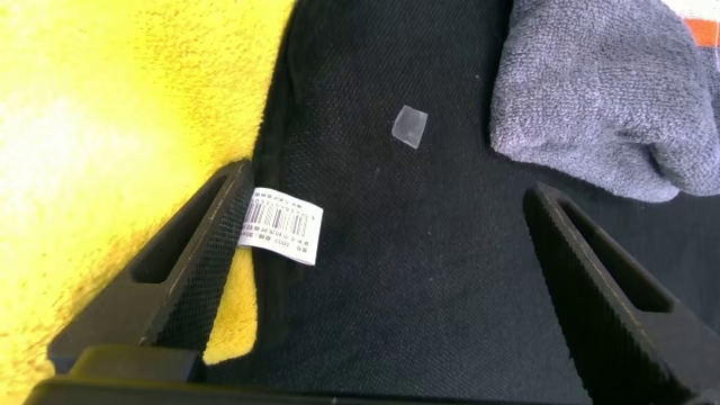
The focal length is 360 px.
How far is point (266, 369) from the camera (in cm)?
13.0
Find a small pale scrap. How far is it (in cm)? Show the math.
Pixel: (408, 127)
Edge pixels: (403, 142), (414, 109)
Size in the image = sqrt((414 - 403)^2 + (142 - 109)^2) = 35 px
Real size ≈ 1.6 cm
Depth = focal length * real size / size in the image = 360 * 1.6 / 35 = 16.5 cm
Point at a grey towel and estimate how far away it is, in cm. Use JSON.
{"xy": [603, 116], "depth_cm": 16.7}
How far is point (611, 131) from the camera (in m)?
0.174
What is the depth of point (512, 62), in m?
0.170
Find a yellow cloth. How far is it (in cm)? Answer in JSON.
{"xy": [136, 77], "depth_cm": 9.6}
